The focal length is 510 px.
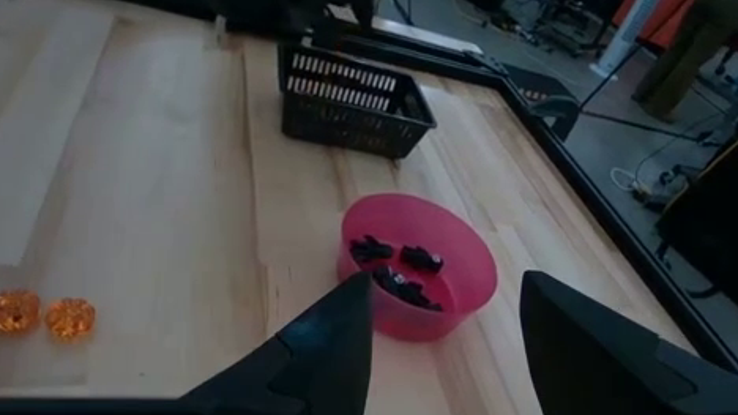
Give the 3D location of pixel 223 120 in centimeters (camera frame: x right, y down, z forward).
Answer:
(-13.6, -8.2, 49.1)

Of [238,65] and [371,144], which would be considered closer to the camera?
[371,144]

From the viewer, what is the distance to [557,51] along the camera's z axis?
13.500 feet

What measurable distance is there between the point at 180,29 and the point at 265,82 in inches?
5.03

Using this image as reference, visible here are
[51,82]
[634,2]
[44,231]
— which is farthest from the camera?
[634,2]

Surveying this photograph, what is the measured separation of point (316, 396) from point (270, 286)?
0.302 m

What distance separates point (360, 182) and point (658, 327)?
1.014 feet

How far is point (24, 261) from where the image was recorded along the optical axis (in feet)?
1.027

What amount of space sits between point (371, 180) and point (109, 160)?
0.221 metres

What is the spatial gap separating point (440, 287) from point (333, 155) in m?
0.178

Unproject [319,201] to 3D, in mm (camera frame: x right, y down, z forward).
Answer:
(-42, -5, 445)

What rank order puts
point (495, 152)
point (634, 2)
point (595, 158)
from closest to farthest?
point (495, 152) < point (595, 158) < point (634, 2)

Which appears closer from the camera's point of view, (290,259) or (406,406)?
(406,406)

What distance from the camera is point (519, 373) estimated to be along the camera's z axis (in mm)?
369

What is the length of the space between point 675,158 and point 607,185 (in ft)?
3.324

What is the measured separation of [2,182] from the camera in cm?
35.2

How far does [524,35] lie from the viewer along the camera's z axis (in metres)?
4.073

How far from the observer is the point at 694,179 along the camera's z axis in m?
2.217

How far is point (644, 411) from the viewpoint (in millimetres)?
60

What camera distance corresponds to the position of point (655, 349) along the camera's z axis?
6.8 cm

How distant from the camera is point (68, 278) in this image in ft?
1.028

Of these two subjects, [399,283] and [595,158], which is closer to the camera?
[399,283]

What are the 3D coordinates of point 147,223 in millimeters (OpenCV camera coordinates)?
(-153, 11, 366)
